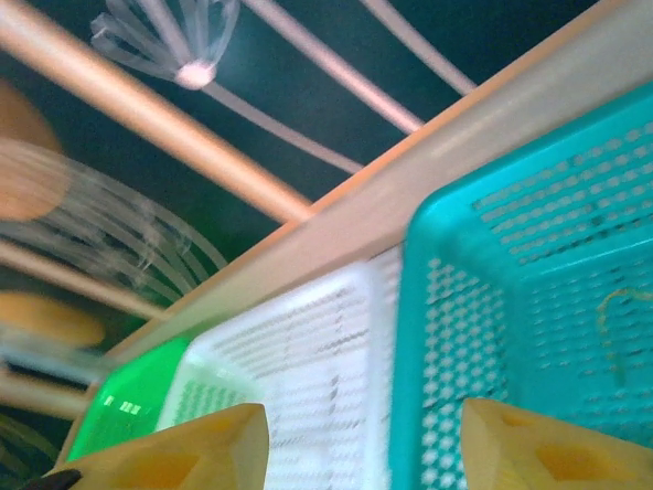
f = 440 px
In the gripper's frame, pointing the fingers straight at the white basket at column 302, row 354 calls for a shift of 2.4 inches left and 9.8 inches down.
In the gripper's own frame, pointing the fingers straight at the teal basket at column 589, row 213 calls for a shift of 6.4 inches right and 1.3 inches down.
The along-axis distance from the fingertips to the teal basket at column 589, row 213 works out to 8.7 inches.
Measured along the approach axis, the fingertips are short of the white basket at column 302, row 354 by 13.3 inches.
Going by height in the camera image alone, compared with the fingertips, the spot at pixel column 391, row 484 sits lower.
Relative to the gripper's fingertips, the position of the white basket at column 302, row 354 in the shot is higher.
